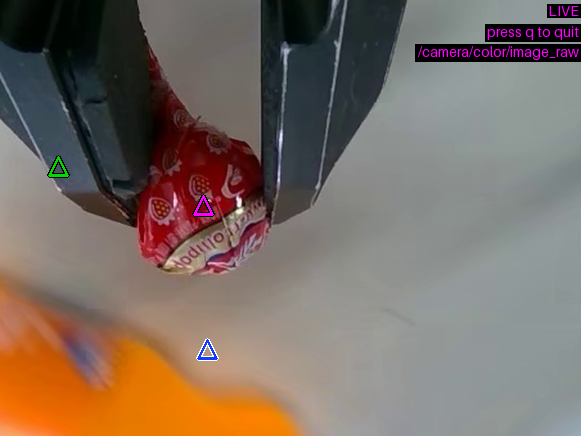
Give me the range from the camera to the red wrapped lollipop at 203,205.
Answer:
It's roughly 82 mm from the lens.
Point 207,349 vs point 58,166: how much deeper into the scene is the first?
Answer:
77 mm, approximately.
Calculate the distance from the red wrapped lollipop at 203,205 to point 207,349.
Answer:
approx 76 mm
